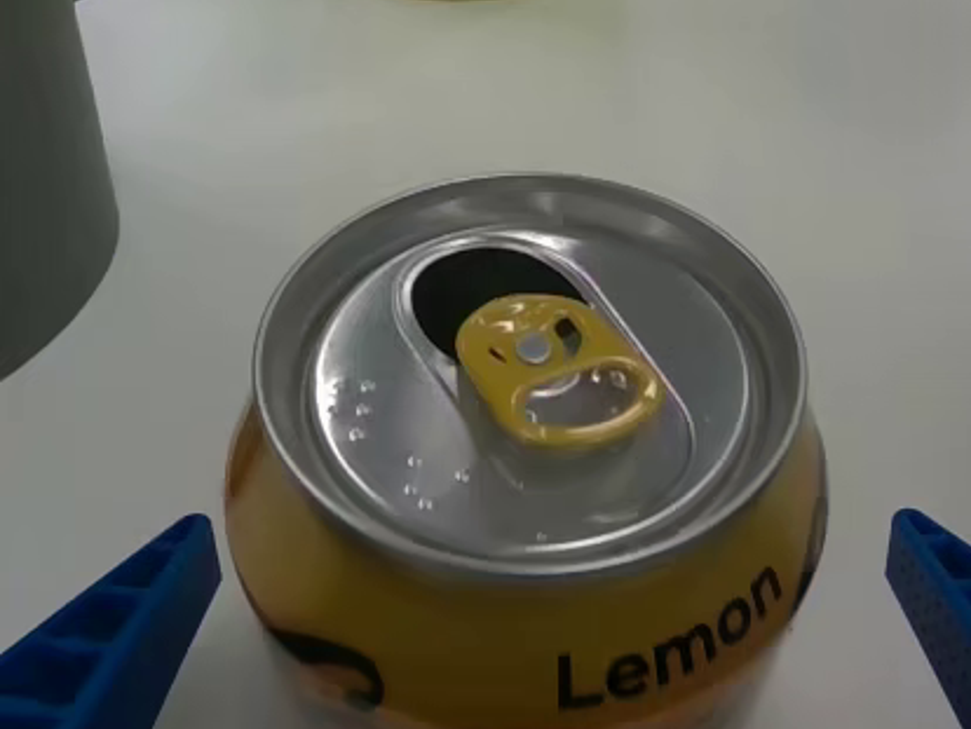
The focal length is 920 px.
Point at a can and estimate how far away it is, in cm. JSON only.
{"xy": [526, 540], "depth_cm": 7.8}
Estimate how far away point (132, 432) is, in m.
0.23
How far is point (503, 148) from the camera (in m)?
0.34
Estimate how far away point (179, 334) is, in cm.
26.0
